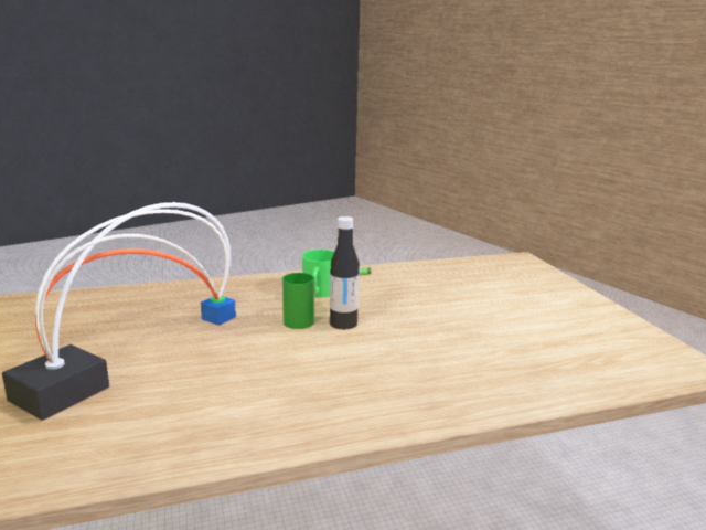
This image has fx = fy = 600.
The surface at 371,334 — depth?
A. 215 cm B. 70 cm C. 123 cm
C
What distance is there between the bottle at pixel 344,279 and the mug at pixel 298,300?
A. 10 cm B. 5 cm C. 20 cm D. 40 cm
A
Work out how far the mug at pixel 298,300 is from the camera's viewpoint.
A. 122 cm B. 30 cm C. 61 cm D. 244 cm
A
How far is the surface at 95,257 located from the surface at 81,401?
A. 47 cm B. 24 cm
B
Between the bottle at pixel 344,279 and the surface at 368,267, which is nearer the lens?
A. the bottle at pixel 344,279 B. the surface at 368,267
A
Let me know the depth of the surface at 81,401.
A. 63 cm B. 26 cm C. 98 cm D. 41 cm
C
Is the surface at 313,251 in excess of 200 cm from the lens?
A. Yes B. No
B
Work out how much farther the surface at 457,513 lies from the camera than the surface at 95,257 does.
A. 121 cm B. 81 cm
B
